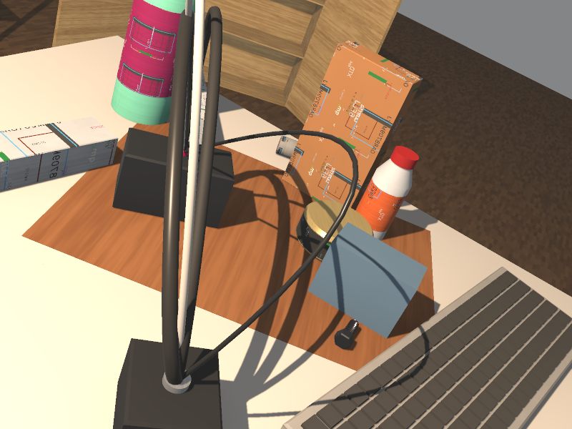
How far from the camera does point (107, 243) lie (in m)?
0.582

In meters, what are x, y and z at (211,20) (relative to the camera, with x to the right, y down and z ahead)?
(-0.058, -0.152, 0.483)

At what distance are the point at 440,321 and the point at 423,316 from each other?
0.093 ft

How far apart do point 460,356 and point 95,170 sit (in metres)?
0.426

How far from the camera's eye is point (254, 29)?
2.604m

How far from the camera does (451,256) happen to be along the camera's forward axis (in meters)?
0.790

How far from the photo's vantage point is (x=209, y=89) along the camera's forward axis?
42.9cm

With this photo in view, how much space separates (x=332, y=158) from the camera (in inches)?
29.55

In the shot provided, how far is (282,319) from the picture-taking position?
581mm

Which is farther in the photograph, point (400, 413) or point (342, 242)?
point (342, 242)

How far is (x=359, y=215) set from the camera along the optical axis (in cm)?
71.8

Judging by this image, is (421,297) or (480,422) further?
(421,297)

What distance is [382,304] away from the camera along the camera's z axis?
59.9 centimetres

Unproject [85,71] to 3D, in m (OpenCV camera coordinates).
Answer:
(-0.275, -0.196, 0.846)

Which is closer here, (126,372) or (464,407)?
(126,372)

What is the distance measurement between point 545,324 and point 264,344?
359 millimetres

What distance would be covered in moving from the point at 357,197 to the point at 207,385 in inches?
15.43
